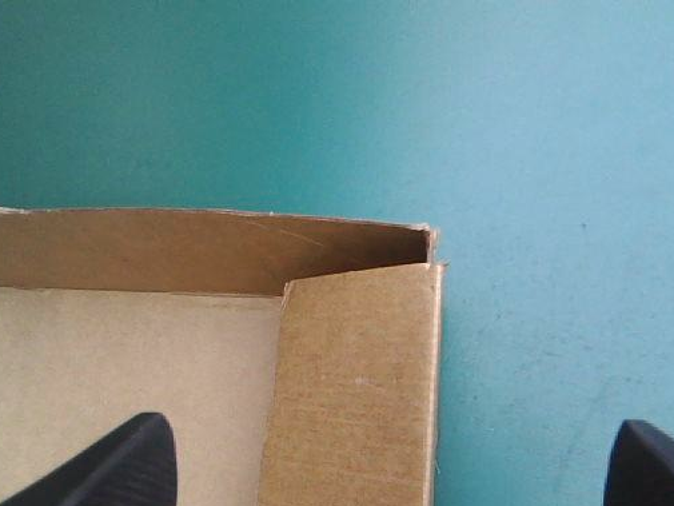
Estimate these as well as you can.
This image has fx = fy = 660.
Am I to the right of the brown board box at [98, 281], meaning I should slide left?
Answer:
yes
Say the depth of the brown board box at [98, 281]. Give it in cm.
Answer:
37.9
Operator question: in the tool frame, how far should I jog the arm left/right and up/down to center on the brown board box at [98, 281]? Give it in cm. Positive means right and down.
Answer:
(-16.6, 5.6)
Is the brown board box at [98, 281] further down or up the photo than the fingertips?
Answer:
up
